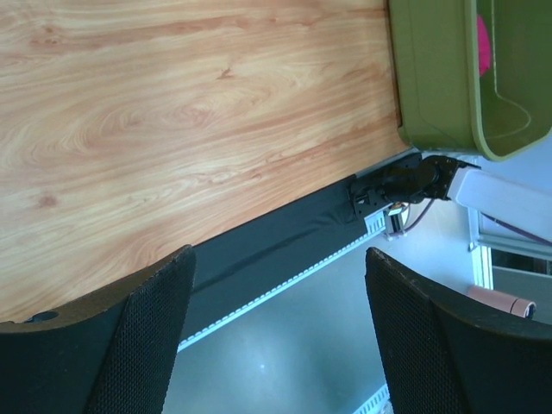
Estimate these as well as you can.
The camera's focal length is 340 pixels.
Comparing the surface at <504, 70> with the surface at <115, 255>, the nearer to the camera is the surface at <115, 255>.
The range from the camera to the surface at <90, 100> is 370 mm.
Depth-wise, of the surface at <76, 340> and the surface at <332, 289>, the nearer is the surface at <76, 340>.
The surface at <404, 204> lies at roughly 669 mm from the camera.
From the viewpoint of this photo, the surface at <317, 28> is 516 mm away.
